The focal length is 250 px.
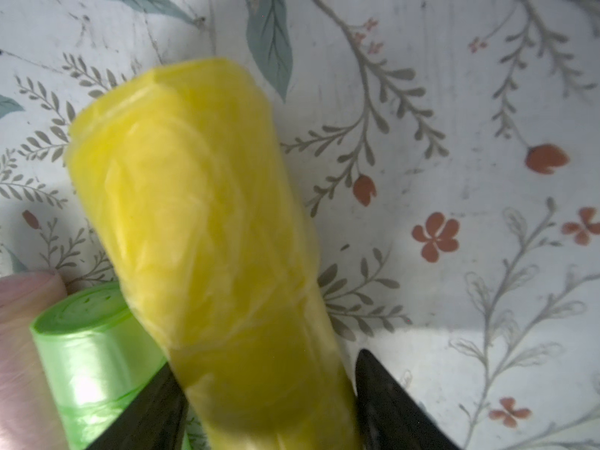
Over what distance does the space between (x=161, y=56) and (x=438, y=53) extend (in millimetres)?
96

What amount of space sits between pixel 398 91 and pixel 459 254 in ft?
0.193

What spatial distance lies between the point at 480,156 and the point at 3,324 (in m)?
0.176

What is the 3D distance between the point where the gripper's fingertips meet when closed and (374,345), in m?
0.043

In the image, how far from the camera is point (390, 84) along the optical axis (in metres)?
0.087

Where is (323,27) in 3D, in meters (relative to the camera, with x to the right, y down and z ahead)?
(0.007, -0.061, 0.084)

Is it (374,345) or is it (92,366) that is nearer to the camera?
(92,366)

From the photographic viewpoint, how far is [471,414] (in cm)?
11.6

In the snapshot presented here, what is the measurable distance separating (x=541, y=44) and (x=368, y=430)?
123mm

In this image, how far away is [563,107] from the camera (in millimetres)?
86

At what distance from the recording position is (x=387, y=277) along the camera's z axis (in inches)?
4.06

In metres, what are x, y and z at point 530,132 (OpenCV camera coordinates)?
(0.073, -0.028, 0.088)

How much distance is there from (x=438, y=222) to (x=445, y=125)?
0.103ft

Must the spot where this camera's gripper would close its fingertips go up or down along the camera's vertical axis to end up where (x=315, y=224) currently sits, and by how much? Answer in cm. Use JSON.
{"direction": "up", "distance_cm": 5.0}

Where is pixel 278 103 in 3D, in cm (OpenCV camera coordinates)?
(-0.8, -4.1, 9.0)

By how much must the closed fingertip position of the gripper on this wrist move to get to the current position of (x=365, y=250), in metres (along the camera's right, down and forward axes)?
(0.034, -0.040, 0.006)

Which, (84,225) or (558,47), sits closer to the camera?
(558,47)

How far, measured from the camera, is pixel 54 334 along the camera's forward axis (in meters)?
0.078

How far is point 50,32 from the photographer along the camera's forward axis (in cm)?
8.9

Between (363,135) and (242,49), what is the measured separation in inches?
2.03

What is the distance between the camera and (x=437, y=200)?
95 mm

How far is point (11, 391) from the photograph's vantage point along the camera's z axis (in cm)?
8.4

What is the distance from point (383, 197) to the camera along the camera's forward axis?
96 mm

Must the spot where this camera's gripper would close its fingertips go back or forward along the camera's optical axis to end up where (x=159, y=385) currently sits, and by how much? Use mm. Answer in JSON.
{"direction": "back", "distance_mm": 24}
